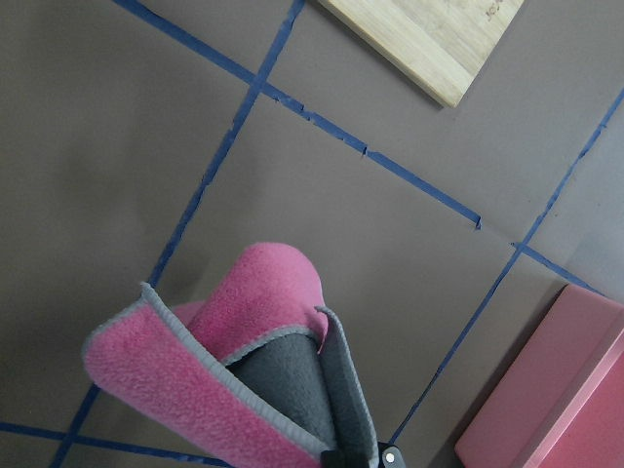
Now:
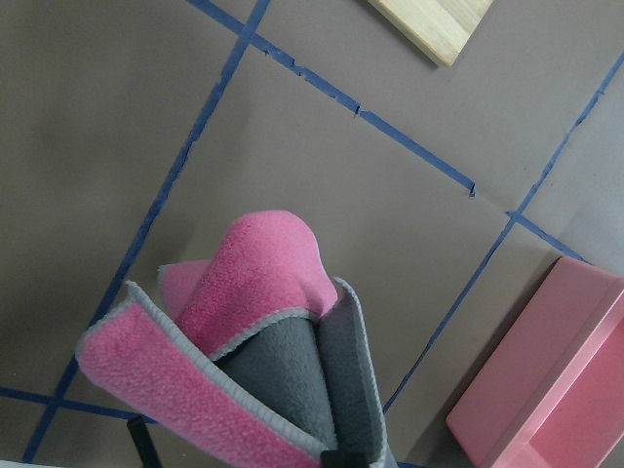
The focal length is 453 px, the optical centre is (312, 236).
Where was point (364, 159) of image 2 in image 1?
[371, 197]
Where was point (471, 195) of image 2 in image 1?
[477, 228]
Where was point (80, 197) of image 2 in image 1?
[97, 241]
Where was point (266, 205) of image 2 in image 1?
[276, 243]
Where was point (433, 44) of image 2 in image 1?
[438, 87]
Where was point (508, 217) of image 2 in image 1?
[514, 248]
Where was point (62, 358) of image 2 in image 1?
[78, 395]
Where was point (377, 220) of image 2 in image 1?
[385, 255]
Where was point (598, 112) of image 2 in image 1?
[601, 145]
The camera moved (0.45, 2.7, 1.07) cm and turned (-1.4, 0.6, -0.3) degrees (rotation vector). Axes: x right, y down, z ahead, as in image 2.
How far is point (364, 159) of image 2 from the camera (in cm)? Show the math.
Same point in image 1: (371, 197)
Lens distortion: small
Corrected for the turn = (371, 197) rotated by (1.4, -0.6, 0.3) degrees = (367, 186)
Parallax in y = 186 - 159 = 27 px
Pixels from centre = 186 - 236 = -50 px
Depth = (focal length * move down - pixels from centre * move ahead) / parallax = (453 * 2.7 - (-50) * 1.07) / 27 = (1223.1 - (-53.5)) / 27 = 1276.6 / 27 = 47.3 cm
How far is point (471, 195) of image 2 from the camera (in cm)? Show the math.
Same point in image 1: (477, 228)
Lens distortion: small
Corrected for the turn = (477, 228) rotated by (1.4, -0.6, 0.3) degrees = (472, 218)
Parallax in y = 218 - 195 = 23 px
Pixels from centre = 218 - 236 = -18 px
Depth = (focal length * move down - pixels from centre * move ahead) / parallax = (453 * 2.7 - (-18) * 1.07) / 23 = (1223.1 - (-19.26)) / 23 = 1242.36 / 23 = 54.0 cm
